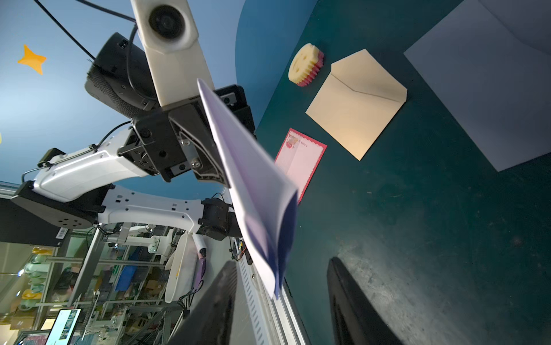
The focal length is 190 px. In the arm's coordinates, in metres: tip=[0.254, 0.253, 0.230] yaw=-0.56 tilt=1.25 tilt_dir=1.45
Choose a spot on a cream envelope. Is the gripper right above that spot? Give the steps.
Cream envelope: pixel (360, 97)
Where the gripper would land: (276, 272)
Error right in the picture ≈ -0.013 m (measured parallel to the ground, though from here the point appears right of the landing spot)
Error up in the picture ≈ 0.290 m
Picture right, in the arm's axes = (cos(yaw), sin(yaw)) = (cos(-0.56), sin(-0.56)) = (0.847, -0.531)
Picture up, in the arm's axes = (-sin(yaw), cos(yaw)) = (0.531, 0.847)
Move = error right × picture right + error up × picture up = -0.013 × (0.847, -0.531) + 0.290 × (0.531, 0.847) = (0.143, 0.253) m
Goal = tip + move = (0.254, 0.253) + (0.143, 0.253) = (0.397, 0.506) m
Distance to move = √(0.143² + 0.253²) = 0.291 m
Lined up (within 0.02 m)? 0.291 ≥ 0.02, so no
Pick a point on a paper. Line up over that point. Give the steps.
Paper: pixel (301, 151)
Where the gripper would land: (276, 272)
Error right in the picture ≈ -0.179 m (measured parallel to the ground, though from here the point appears right of the landing spot)
Error up in the picture ≈ 0.268 m
Picture right, in the arm's axes = (cos(yaw), sin(yaw)) = (cos(-0.56), sin(-0.56)) = (0.847, -0.531)
Picture up, in the arm's axes = (-sin(yaw), cos(yaw)) = (0.531, 0.847)
Move = error right × picture right + error up × picture up = -0.179 × (0.847, -0.531) + 0.268 × (0.531, 0.847) = (-0.009, 0.322) m
Goal = tip + move = (0.254, 0.253) + (-0.009, 0.322) = (0.245, 0.575) m
Distance to move = √((-0.009)² + 0.322²) = 0.322 m
Lined up already (within 0.02 m)? 0.322 ≥ 0.02, so no
